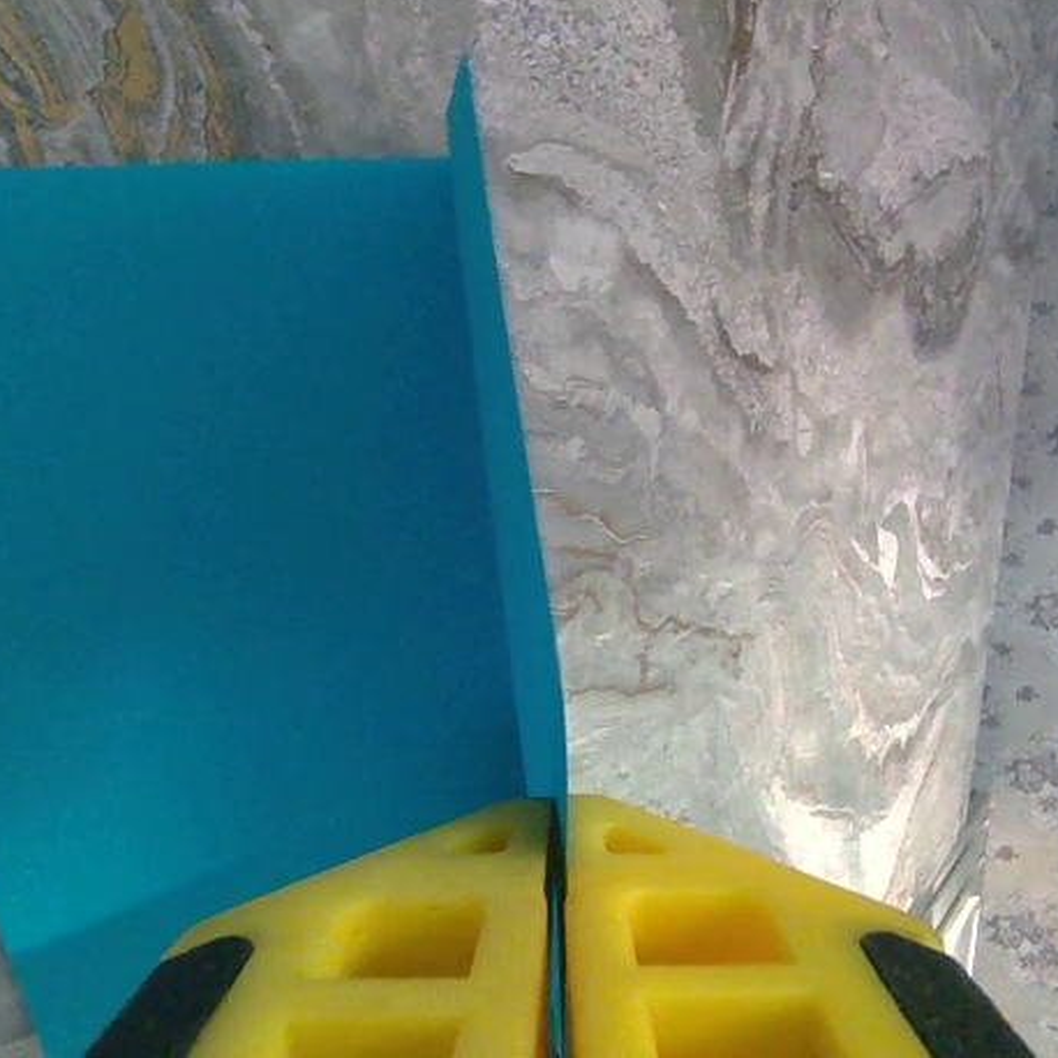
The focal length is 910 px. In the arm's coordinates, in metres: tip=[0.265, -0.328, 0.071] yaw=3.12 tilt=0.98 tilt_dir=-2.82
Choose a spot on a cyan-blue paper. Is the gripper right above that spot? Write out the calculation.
Cyan-blue paper: at (172, 423)
Where the gripper would land: (250, 728)
Gap right in the picture ≈ -0.008 m
Gap up in the picture ≈ 0.042 m
Picture right, in the arm's axes = (cos(yaw), sin(yaw)) = (cos(3.12), sin(3.12)) = (-1.000, 0.022)
Picture up, in the arm's axes = (-sin(yaw), cos(yaw)) = (-0.022, -1.000)
Move = gap right · picture right + gap up · picture up = -0.008 · (-1.000, 0.022) + 0.042 · (-0.022, -1.000) = (0.007, -0.042) m
Target = tip + move = (0.265, -0.328) + (0.007, -0.042) = (0.272, -0.370) m
Length of the move = √(0.007² + (-0.042)²) = 0.043 m
Lined up (within 0.02 m)? 0.043 ≥ 0.02, so no
